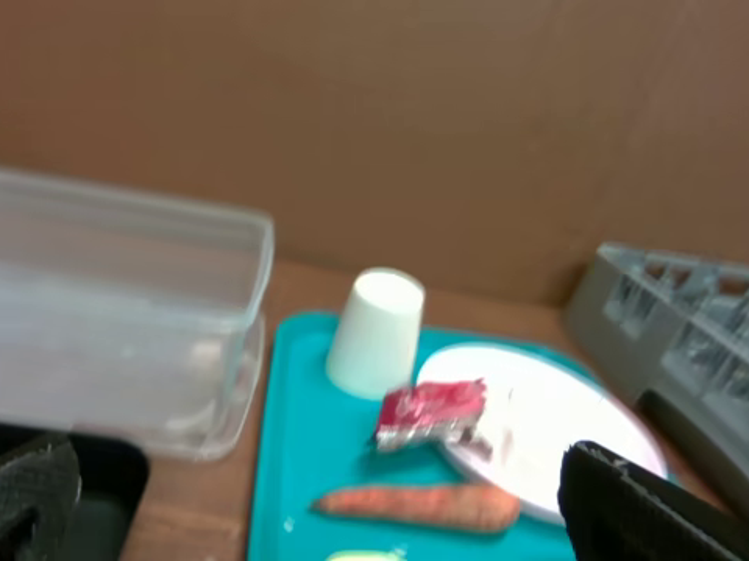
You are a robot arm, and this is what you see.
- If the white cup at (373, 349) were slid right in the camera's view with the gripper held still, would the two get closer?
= no
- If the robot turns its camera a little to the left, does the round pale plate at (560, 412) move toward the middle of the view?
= no
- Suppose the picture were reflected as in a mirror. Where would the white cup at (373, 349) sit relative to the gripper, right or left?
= left
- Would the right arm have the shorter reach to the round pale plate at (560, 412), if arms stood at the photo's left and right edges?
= yes
